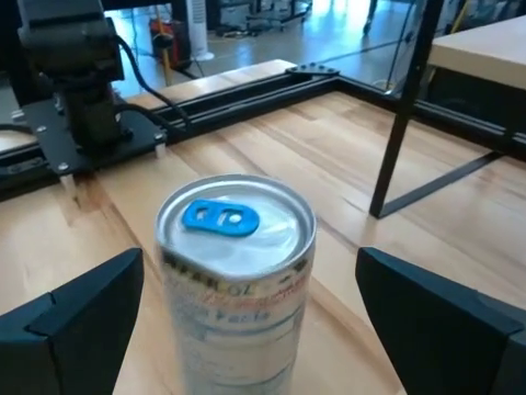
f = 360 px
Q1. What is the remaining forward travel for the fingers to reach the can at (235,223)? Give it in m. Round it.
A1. roughly 0.01 m

